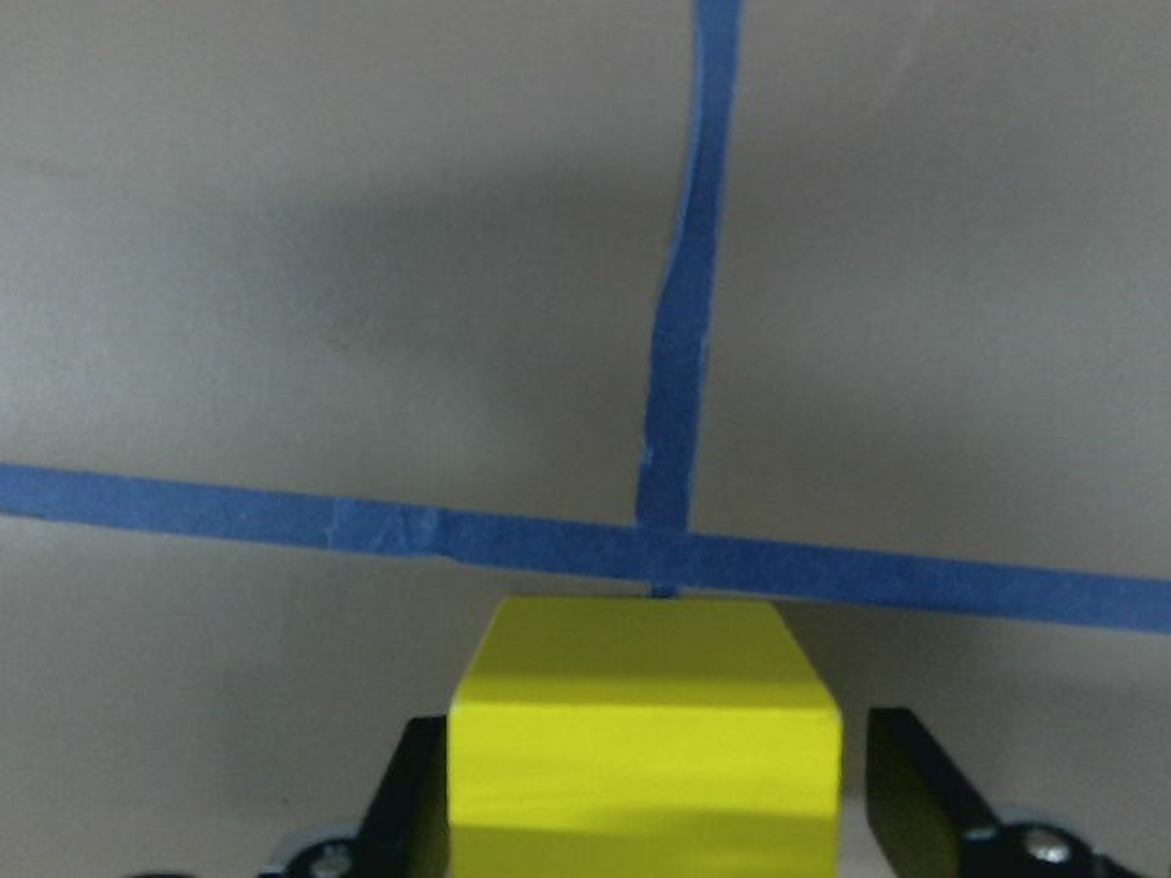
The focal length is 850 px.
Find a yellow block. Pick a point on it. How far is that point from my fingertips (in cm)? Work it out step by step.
Where the fingertips would meet: pixel (656, 746), depth ≈ 16.0 cm
Yellow block: pixel (635, 739), depth ≈ 10.5 cm
Forward = object depth − fingertip depth = 10.5 − 16.0 = -5.5 cm
Right of the fingertips ≈ -0.7 cm
Down from the fingertips ≈ -2.1 cm
Straight-line distance = √(forward² + right² + down²) = √((-5.5)² + (-0.7)² + (-2.1)²) = 5.9 cm
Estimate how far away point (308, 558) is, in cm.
16.0
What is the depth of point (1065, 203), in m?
0.15
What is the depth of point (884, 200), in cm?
15.1
